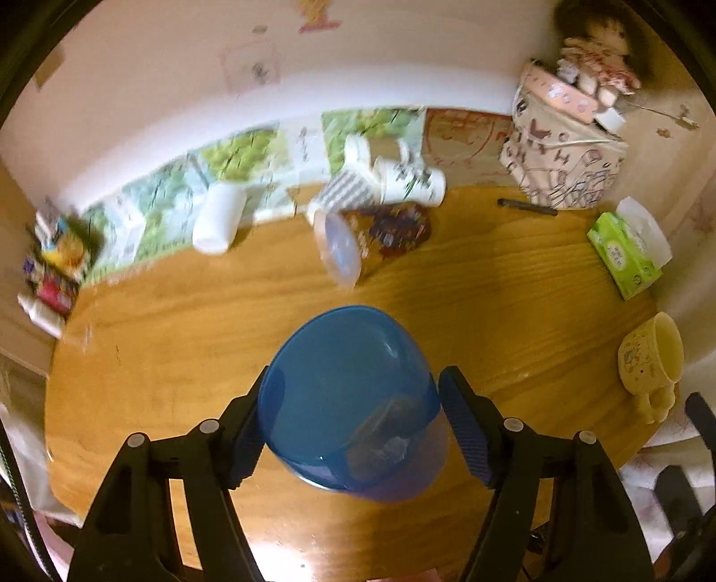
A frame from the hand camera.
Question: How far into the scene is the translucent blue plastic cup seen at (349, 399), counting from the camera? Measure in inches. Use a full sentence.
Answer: The estimated depth of the translucent blue plastic cup seen at (349, 399) from the camera is 3.5 inches.

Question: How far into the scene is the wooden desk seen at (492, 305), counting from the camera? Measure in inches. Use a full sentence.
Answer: The estimated depth of the wooden desk seen at (492, 305) from the camera is 11.6 inches.

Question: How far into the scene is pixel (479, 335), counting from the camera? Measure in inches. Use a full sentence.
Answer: The estimated depth of pixel (479, 335) from the camera is 10.9 inches.

